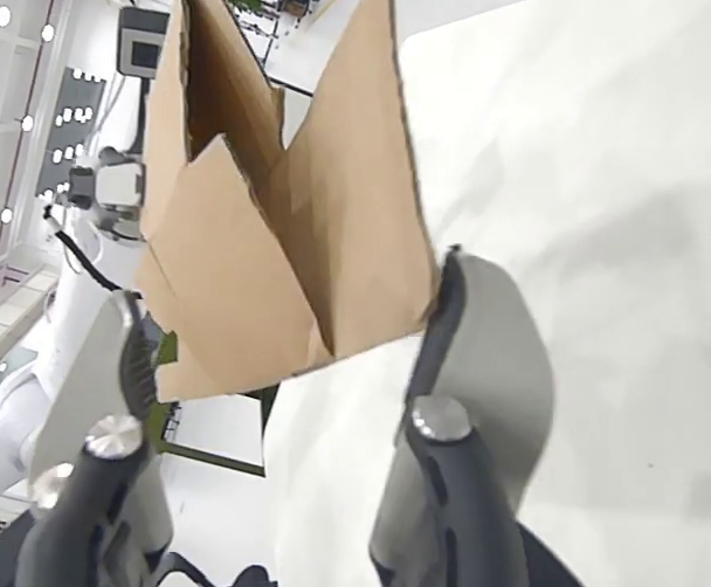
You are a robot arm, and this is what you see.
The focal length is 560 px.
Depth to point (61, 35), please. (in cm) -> 584.6 centimeters
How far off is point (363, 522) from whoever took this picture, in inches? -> 17.6 inches
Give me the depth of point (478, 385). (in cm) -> 8.8 centimeters
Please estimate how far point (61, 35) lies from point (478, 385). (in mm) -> 7307 millimeters
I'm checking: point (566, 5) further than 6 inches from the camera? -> yes
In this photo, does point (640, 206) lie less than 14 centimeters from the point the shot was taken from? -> no
